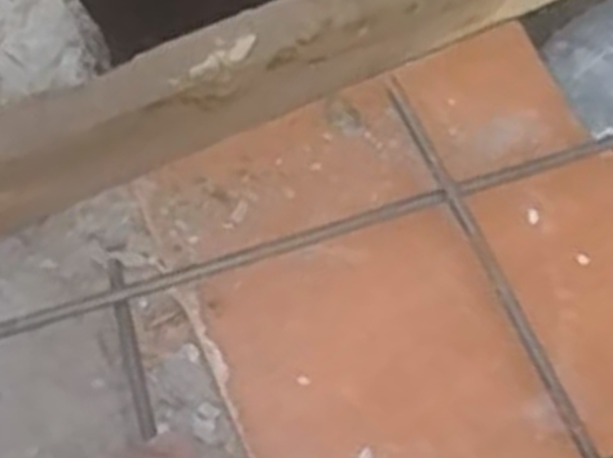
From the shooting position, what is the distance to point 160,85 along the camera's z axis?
0.548 metres

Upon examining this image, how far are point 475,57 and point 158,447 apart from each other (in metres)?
0.293

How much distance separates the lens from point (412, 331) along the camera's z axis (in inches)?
23.73

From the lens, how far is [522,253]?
615 mm

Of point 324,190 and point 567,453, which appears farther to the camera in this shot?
point 324,190

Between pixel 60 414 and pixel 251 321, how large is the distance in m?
0.107

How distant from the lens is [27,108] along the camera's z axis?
0.541 m

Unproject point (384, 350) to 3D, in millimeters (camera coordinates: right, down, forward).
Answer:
(40, 62, 599)

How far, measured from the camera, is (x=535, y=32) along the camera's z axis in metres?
0.683

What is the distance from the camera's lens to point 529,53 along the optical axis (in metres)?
0.668

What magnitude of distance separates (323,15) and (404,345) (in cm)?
17.4

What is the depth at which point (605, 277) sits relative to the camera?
61.9cm

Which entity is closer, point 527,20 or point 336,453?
point 336,453

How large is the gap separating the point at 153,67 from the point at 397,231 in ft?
0.534

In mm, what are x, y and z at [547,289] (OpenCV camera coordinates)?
(125, 31, 610)

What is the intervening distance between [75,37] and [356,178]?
0.640 feet

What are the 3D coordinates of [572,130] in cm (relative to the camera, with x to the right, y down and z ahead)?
(15.0, -5.6, 65.4)

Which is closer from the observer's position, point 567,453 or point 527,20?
point 567,453

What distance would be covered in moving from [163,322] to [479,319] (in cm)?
16.5

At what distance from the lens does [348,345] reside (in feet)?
1.969

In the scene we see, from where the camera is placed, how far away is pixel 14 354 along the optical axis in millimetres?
590
